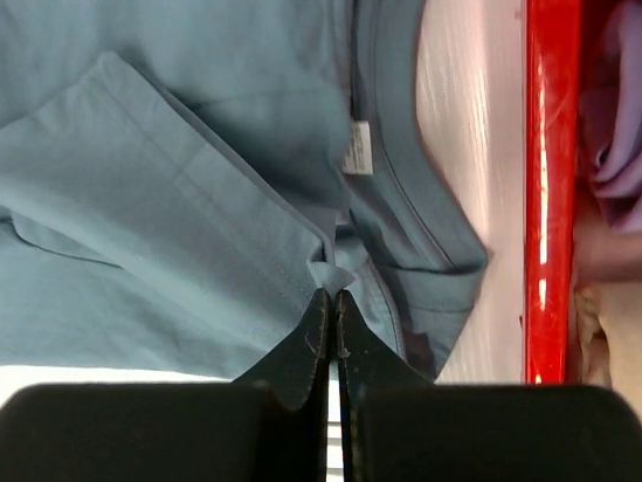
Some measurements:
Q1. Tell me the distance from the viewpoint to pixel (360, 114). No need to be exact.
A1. ~213 mm

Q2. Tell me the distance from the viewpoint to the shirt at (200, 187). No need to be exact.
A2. ~218 mm

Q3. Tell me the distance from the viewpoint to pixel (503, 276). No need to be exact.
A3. ~235 mm

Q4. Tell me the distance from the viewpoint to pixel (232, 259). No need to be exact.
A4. ~213 mm

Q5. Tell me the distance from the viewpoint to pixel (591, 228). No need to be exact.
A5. ~178 mm

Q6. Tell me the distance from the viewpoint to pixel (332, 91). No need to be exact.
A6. ~205 mm

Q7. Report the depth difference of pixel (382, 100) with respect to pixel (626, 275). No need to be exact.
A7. ~28 mm

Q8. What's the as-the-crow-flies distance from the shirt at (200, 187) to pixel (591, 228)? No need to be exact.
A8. ~171 mm

